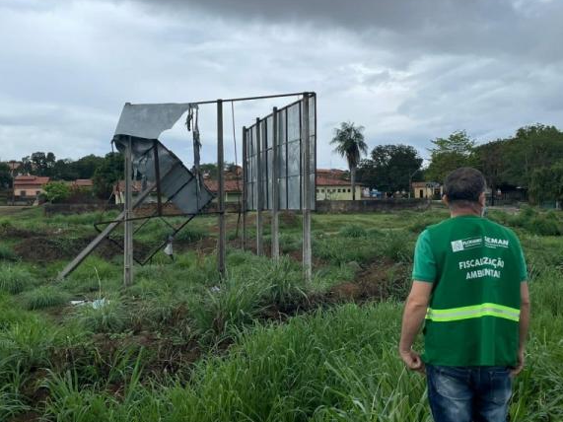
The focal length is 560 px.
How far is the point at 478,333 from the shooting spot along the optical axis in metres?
2.64

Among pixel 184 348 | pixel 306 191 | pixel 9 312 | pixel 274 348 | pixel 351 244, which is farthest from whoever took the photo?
pixel 351 244

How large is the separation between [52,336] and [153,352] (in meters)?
0.89

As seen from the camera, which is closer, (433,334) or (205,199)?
(433,334)

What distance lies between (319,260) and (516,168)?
57.3m

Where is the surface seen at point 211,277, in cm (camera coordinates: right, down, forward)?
(-116, 110, 918)

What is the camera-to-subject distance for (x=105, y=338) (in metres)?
5.31

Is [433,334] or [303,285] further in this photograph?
[303,285]

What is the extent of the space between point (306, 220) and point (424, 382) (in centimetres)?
483

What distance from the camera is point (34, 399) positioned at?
165 inches

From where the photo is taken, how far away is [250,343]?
432 cm

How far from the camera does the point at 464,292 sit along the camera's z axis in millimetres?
2662

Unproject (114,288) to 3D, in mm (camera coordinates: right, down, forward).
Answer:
(-2707, 1257, 9024)

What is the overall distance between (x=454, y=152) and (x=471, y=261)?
222 ft

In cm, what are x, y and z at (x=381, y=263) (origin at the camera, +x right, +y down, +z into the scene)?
(196, 104, 1098)

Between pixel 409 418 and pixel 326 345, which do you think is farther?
pixel 326 345

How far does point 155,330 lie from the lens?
18.6 ft

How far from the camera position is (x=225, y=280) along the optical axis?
6.56 metres

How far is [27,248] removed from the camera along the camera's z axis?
14.1m

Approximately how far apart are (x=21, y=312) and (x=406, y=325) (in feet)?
17.9

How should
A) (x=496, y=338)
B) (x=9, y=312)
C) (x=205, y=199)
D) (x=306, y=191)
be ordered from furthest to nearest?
1. (x=205, y=199)
2. (x=306, y=191)
3. (x=9, y=312)
4. (x=496, y=338)

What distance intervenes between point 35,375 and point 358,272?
22.0ft

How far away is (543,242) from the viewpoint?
693 inches
